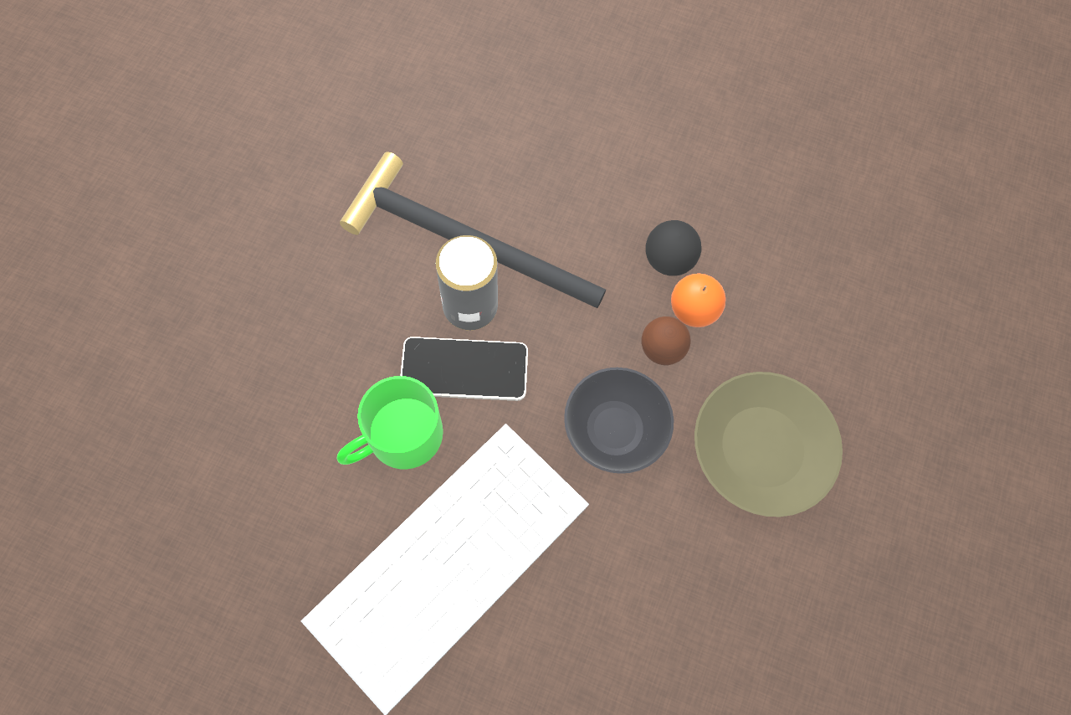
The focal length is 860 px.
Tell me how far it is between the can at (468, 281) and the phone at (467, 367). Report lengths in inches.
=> 5 in
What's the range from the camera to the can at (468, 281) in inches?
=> 36 in
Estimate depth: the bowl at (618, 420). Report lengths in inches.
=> 39 in
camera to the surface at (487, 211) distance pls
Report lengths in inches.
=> 43 in
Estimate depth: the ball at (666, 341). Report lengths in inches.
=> 38 in
